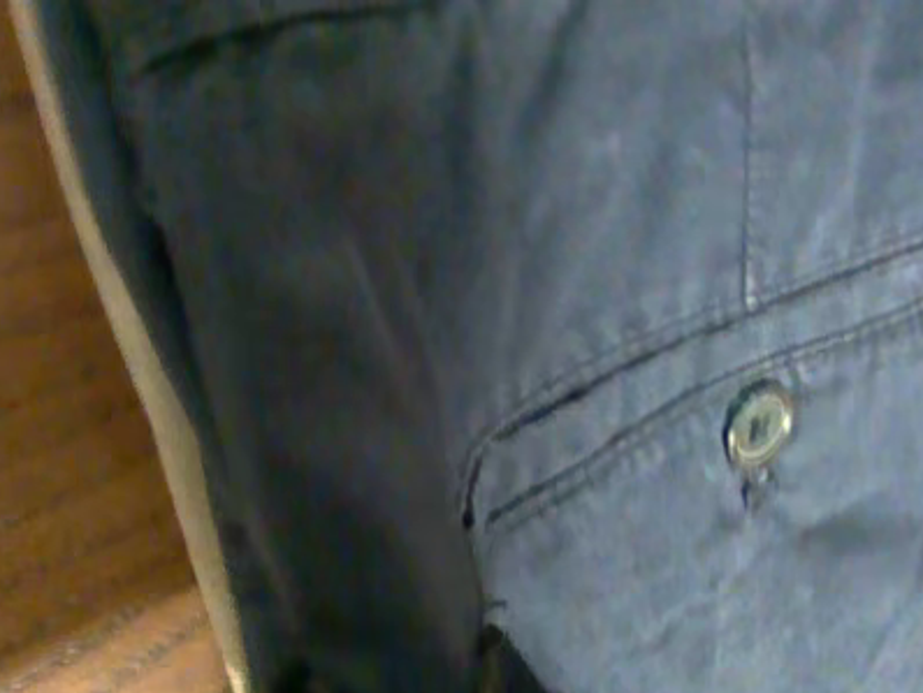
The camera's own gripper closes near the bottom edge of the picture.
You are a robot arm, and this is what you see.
Which way is the buttoned pocket @ <778, 348> from the fingertips, left or right, and how far? (in mm) right by 68 millimeters
How far forward, along the gripper's axis, is the buttoned pocket @ <778, 348> from the tips of the jaws? (in mm) ~58 millimeters
How far do you have to raise or lower the gripper, in its own frame, to point straight at the buttoned pocket @ <778, 348>? (in mm) up by 25 millimeters
